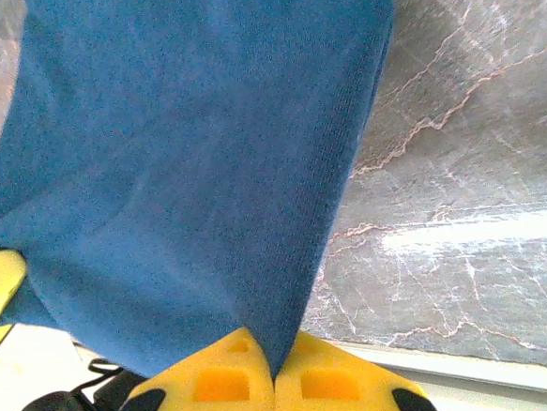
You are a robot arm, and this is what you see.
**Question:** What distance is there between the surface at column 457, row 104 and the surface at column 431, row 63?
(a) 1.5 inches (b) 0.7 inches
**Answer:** (b)

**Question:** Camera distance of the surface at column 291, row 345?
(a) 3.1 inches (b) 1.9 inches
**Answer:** (a)

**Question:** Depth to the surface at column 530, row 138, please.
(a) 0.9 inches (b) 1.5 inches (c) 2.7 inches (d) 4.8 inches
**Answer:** (d)

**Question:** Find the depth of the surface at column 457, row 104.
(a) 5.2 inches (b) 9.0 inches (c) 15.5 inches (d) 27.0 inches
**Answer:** (a)

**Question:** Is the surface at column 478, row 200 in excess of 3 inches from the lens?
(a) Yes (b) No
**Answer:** (a)

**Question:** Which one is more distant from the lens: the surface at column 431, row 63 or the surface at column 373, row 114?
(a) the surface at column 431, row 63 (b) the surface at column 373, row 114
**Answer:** (b)

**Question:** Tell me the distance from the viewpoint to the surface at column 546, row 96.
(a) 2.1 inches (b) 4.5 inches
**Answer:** (b)

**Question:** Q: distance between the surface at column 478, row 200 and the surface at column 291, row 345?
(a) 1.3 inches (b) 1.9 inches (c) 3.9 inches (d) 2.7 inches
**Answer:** (c)

